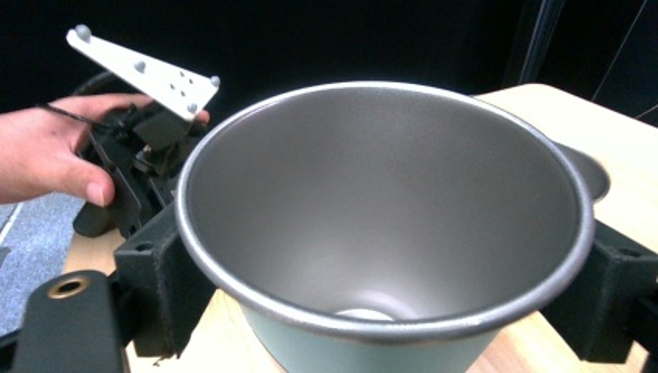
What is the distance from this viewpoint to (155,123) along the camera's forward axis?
8.34 inches

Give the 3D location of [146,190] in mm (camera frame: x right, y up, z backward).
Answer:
(-118, -3, -218)

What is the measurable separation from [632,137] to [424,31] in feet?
3.213

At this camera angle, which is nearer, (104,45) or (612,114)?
(104,45)

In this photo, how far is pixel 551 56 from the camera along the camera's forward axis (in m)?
1.245

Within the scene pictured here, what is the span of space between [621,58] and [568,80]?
0.157 m

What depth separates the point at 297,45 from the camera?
1015 millimetres

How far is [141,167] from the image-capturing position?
221 millimetres

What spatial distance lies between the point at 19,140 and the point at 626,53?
4.794ft

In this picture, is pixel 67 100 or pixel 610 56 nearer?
pixel 67 100

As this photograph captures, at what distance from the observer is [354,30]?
1.089 meters

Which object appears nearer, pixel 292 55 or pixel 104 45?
pixel 104 45

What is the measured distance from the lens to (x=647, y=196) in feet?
0.945

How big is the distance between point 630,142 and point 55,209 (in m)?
1.559

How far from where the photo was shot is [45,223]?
3.752 ft

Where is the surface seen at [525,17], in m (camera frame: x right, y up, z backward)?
(0.704, 0.601, -1.196)

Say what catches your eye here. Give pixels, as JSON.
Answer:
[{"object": "cup", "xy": [379, 226]}]

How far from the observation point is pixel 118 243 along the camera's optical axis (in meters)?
0.272
